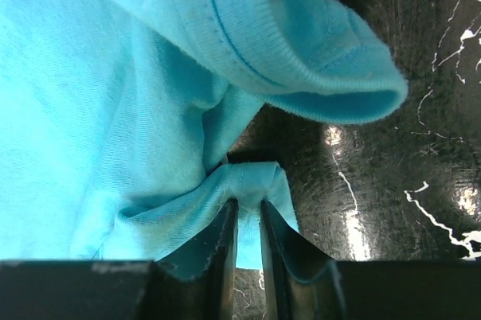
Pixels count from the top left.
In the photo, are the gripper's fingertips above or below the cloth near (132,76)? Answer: below
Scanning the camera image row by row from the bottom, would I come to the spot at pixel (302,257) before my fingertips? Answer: yes
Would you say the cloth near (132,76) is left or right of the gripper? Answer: left
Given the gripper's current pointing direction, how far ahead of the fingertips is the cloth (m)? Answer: 0.021
